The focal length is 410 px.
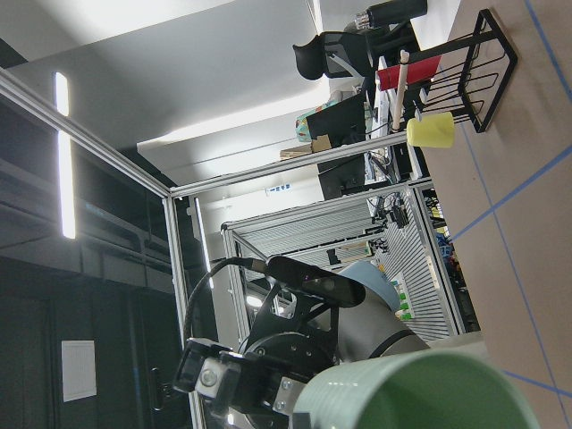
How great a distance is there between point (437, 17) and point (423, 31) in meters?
0.161

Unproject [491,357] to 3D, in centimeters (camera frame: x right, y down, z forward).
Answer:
(61.0, 43.2, 122.5)

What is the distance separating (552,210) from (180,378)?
0.703 metres

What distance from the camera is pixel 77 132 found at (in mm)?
972

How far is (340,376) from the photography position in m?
0.191

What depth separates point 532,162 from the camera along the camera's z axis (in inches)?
28.85

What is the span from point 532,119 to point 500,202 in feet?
0.834

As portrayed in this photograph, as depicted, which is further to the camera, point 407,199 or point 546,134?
point 407,199

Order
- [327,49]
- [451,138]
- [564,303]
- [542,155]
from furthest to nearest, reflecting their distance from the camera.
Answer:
1. [327,49]
2. [451,138]
3. [564,303]
4. [542,155]

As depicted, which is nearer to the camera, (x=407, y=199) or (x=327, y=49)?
(x=407, y=199)

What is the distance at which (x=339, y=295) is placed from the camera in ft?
1.133

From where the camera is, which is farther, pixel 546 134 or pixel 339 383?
pixel 546 134

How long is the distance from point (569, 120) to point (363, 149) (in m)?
0.834

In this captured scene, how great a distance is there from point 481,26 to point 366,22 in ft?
2.211

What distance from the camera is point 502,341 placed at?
109.9 cm

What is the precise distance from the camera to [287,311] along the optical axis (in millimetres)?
379

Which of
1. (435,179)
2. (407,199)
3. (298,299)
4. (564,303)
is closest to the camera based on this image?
(298,299)

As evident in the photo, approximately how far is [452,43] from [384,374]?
715mm

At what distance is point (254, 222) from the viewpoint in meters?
2.222

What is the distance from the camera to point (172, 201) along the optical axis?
146.3cm

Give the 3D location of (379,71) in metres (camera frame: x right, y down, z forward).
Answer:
(0.285, -0.431, 1.260)

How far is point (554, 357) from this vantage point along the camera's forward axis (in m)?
0.826

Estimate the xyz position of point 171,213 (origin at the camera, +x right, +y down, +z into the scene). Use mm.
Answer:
(-408, 1, 1464)
